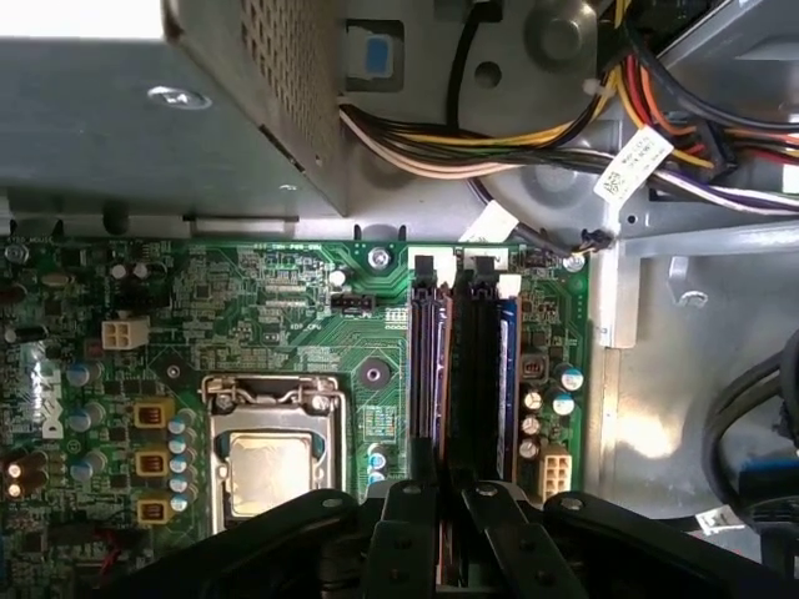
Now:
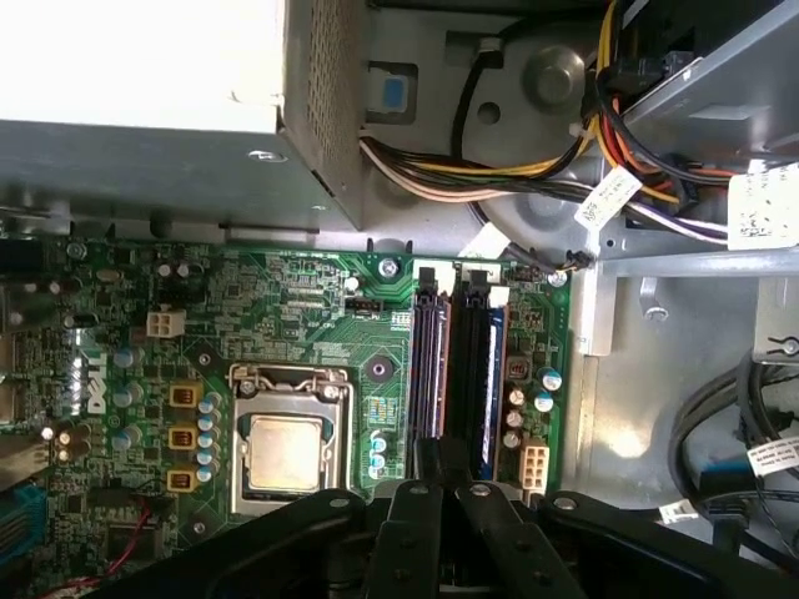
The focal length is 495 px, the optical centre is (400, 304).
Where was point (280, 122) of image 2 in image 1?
[172, 24]
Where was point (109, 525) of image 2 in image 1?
[74, 564]
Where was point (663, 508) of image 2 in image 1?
[700, 516]
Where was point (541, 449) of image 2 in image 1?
[562, 458]
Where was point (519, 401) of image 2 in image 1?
[536, 404]
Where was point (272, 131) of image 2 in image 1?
[161, 37]
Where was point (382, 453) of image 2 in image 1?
[382, 470]
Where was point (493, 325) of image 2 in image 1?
[504, 319]
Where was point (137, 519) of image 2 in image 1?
[106, 556]
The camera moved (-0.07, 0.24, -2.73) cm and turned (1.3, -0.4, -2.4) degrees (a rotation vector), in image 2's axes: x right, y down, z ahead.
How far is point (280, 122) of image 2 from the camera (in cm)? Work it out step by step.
Match in image 1: (172, 24)
Lens distortion: small
Corrected for the turn = (172, 24) rotated by (-1.3, 0.4, 2.4) degrees = (191, 30)
Parallax in y = 30 − 122 = -92 px
Pixels from centre = 30 − 304 = -274 px
Depth = (focal length × move down − pixels from centre × move ahead) ÷ parallax = (495 × 0.24 − (-274) × (-2.73)) ÷ (-92) = (118.8 − 748.02) ÷ (-92) = -629.22 ÷ (-92) = 6.8 cm
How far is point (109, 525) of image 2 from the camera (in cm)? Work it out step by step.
Match in image 1: (74, 564)
Lens distortion: small
Corrected for the turn = (74, 564) rotated by (-1.3, 0.4, 2.4) degrees = (64, 563)
Parallax in x = 64 − 109 = -45 px
Pixels from centre = 64 − 400 = -336 px
Depth = (focal length × move right − pixels from centre × move ahead) ÷ parallax = (495 × (-0.07) − (-336) × (-2.73)) ÷ (-45) = (-34.65 − 917.28) ÷ (-45) = -951.93 ÷ (-45) = 21.2 cm
